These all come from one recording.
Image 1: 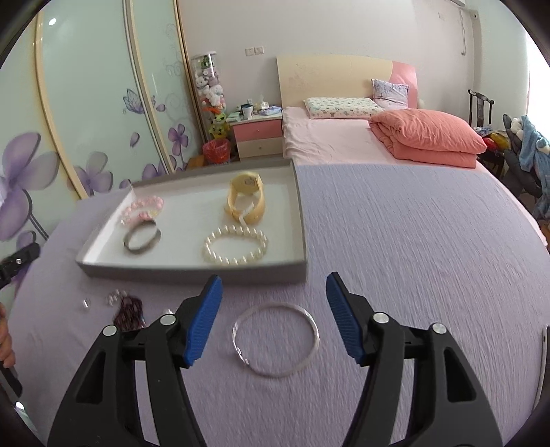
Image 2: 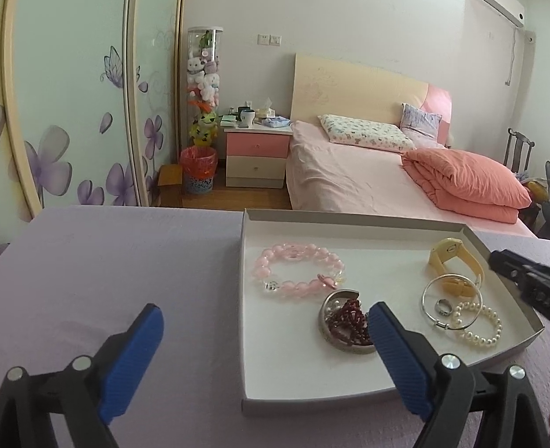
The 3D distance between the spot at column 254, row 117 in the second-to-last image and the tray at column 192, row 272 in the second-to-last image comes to 72 inches.
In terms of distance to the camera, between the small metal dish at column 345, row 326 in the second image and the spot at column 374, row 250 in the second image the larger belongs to the spot at column 374, row 250 in the second image.
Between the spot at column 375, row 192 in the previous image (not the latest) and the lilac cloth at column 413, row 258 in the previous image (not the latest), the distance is 5 inches.
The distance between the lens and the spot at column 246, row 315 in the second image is 9 inches.
